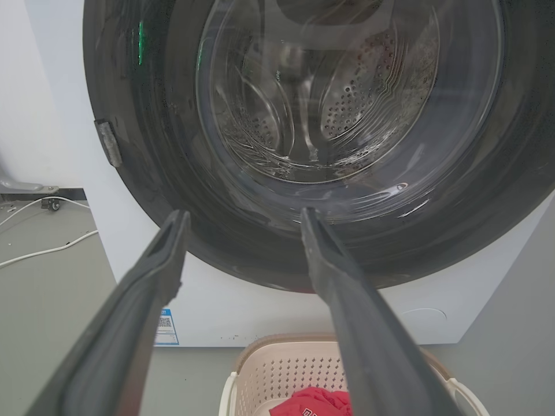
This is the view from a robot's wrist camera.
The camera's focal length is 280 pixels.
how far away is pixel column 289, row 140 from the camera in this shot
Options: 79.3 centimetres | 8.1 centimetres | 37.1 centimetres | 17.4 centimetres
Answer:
37.1 centimetres
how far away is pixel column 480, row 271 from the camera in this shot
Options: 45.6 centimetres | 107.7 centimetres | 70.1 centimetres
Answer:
45.6 centimetres
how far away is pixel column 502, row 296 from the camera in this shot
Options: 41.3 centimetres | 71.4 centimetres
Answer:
71.4 centimetres
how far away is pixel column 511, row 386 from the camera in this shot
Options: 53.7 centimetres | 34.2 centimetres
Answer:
53.7 centimetres
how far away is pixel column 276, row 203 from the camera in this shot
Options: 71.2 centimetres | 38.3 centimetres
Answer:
38.3 centimetres
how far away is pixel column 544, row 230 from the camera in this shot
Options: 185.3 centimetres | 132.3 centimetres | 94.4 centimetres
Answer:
94.4 centimetres
